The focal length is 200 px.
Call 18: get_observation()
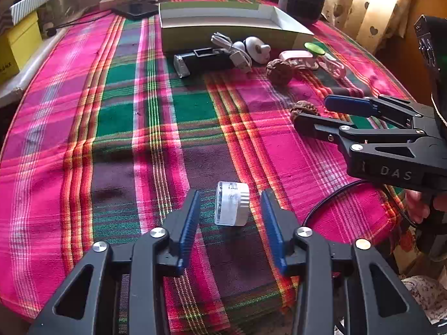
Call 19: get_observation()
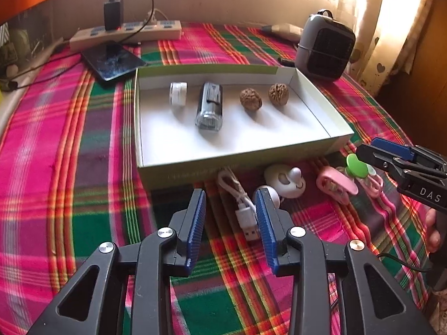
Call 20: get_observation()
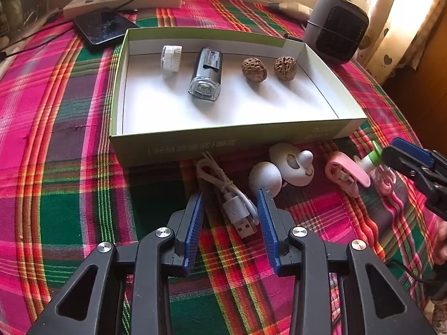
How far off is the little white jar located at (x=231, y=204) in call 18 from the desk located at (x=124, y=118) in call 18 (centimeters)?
12.6 centimeters
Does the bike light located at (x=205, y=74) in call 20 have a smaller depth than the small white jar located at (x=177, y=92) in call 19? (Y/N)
Y
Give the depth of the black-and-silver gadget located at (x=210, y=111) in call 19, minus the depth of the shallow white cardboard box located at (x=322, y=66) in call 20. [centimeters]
-3.1 centimeters
